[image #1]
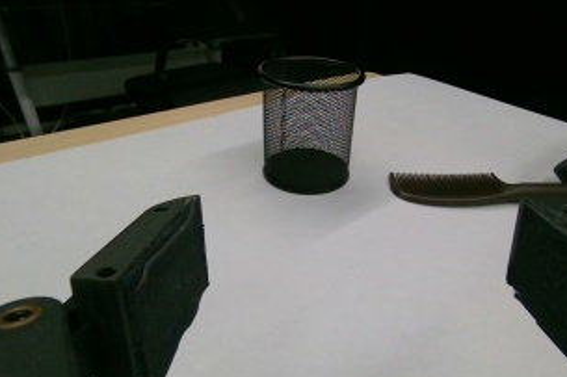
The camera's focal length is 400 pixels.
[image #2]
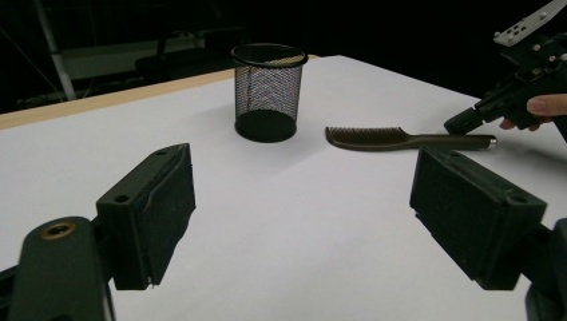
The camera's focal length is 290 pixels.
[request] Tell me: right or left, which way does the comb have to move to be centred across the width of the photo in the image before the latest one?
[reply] left
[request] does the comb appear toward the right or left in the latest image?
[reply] right
